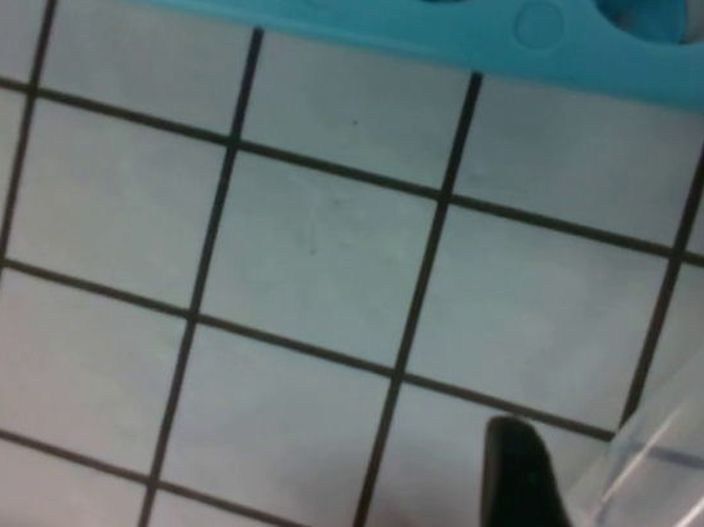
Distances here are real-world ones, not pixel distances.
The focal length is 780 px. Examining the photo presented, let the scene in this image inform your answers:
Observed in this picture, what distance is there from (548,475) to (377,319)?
3.96 inches

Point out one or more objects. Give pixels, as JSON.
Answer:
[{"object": "clear test tube", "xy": [689, 468]}]

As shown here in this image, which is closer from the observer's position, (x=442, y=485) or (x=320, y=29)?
(x=320, y=29)

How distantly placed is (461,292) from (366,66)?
0.195 ft

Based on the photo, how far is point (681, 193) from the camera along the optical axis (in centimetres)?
17.9

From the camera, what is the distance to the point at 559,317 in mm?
185

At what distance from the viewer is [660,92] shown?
114 mm

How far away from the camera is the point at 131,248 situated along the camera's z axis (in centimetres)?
20.0

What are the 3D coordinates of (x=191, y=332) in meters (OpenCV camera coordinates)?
(-0.041, 0.018, 0.200)

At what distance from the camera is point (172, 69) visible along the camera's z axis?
0.20 meters

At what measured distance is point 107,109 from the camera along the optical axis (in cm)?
19.9

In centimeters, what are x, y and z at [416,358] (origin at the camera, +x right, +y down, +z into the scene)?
(1.6, 2.3, 19.1)

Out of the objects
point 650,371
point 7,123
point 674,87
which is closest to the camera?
point 674,87

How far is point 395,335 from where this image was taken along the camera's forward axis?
19.2cm

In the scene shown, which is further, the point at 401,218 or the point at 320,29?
the point at 401,218

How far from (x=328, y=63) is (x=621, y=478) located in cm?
12.1

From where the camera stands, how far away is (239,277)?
0.20 m

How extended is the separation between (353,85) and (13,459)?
133mm
